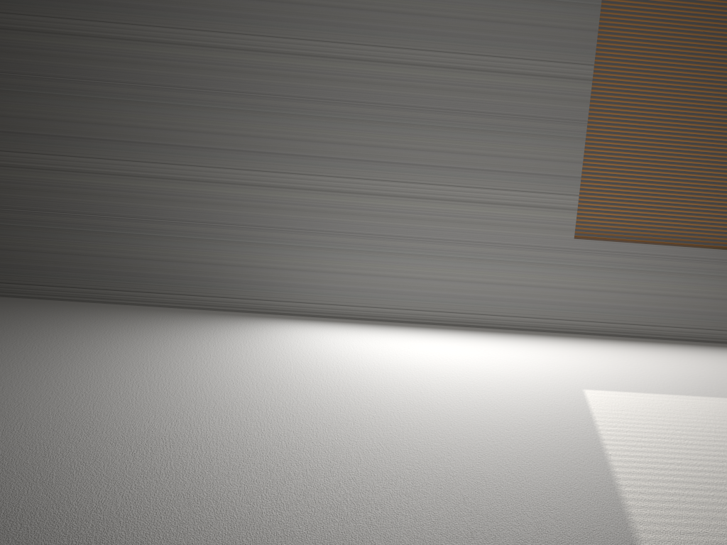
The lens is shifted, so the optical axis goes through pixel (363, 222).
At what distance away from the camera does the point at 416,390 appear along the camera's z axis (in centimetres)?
307

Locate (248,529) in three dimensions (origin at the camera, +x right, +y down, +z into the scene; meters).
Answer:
(-0.34, 0.91, 1.86)

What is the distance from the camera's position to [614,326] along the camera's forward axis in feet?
14.4

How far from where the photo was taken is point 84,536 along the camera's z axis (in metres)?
1.76

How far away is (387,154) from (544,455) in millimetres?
2244

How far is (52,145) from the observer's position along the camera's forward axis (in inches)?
160

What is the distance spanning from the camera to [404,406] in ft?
9.37

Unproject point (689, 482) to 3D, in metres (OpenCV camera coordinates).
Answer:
(1.22, 0.98, 2.36)

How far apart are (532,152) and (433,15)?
44.2 inches

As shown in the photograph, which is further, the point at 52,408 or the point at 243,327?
the point at 243,327

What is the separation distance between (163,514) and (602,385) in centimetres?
238

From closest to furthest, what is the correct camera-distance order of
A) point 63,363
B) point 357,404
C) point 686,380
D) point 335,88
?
point 357,404 < point 63,363 < point 686,380 < point 335,88

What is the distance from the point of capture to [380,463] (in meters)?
2.31

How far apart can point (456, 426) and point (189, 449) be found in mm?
1106

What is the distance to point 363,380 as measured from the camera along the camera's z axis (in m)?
3.16

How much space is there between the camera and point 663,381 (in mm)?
3502

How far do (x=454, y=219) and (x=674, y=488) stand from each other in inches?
88.2

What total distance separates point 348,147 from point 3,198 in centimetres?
227

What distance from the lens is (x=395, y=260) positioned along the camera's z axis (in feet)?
14.0

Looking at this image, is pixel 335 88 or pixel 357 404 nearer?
pixel 357 404

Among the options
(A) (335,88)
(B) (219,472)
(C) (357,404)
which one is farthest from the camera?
(A) (335,88)

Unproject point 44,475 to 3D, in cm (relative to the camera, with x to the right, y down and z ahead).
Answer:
(-105, 83, 206)

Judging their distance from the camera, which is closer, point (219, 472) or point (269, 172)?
point (219, 472)
